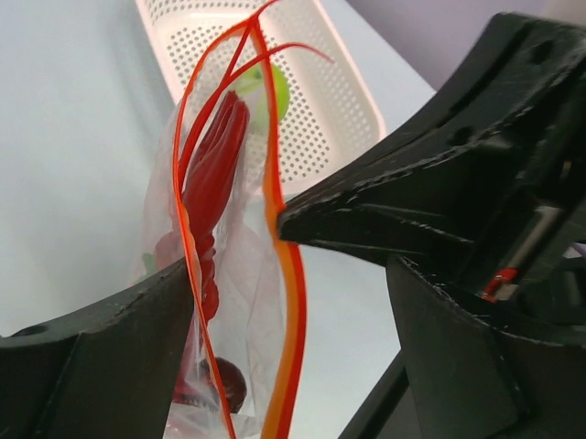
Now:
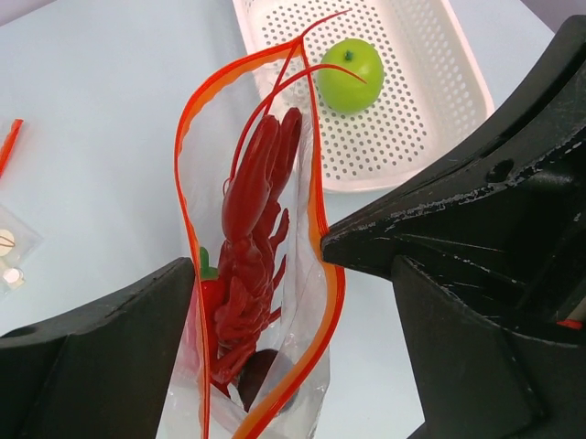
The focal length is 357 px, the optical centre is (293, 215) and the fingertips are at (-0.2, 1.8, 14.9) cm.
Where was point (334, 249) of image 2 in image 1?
[294, 225]
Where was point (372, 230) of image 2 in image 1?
[336, 201]
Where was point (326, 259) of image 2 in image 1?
[283, 237]
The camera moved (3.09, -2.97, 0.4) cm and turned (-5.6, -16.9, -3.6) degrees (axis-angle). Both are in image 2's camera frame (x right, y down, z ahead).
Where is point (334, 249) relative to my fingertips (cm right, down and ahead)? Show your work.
Same point in image 1: (294, 225)
Lens distortion: small
Corrected for the turn = (294, 225) rotated by (5.6, 16.9, 3.6) degrees = (403, 193)
Shift in x = 403 - 334 = 69 px
Pixels from centre = 403 - 293 = 110 px
Depth = (focal length * move right - pixels from centre * move ahead) / shift = (357 * 3.09 - 110 * 0.4) / 69 = (1103.13 - 44) / 69 = 1059.13 / 69 = 15.3 cm
Right of the camera = (x - centre x) * depth / focal length = (334 - 293) * 15.3 / 357 = 1.8 cm
Down from the camera = (y - centre y) * depth / focal length = (249 - 215) * 15.3 / 357 = 1.5 cm
From the fingertips = (right, down, depth) - fingertips = (1.8, 1.5, 15.3) - (-0.2, 1.8, 14.9) = (2.0, -0.3, 0.4) cm
Between the fingers? maybe
